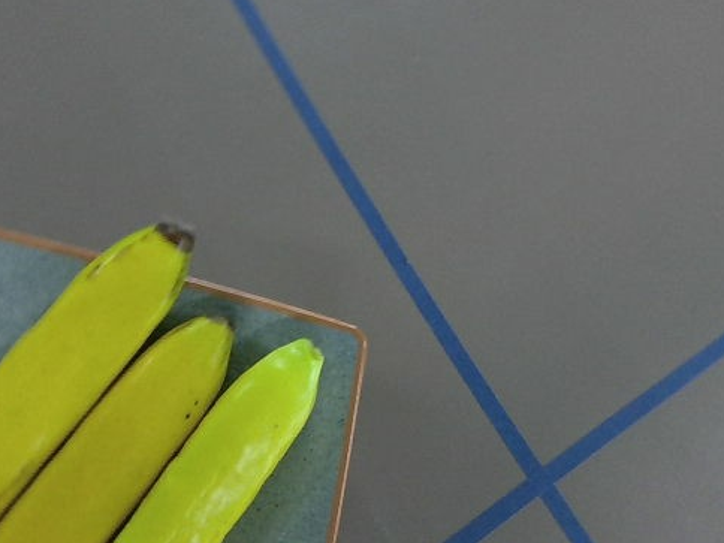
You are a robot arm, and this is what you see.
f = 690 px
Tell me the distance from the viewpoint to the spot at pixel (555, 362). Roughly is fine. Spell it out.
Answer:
three hundred seventy-nine millimetres
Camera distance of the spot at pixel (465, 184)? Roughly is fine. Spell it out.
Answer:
three hundred ninety-nine millimetres
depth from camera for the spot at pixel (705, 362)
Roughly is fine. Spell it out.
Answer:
three hundred ninety-eight millimetres
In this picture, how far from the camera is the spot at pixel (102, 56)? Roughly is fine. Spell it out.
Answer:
three hundred seventy-six millimetres
